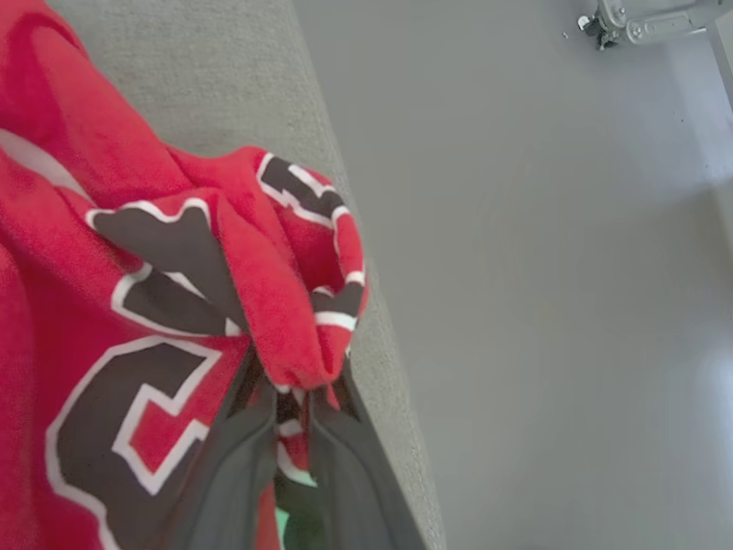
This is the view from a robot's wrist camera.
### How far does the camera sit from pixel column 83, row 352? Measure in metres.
0.113 metres

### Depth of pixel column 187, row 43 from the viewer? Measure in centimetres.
18.0 centimetres

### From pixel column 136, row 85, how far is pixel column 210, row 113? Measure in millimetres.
30 millimetres

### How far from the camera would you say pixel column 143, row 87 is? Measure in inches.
6.6 inches

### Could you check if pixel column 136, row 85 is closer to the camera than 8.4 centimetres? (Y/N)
N

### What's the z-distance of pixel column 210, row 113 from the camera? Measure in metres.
0.181 metres

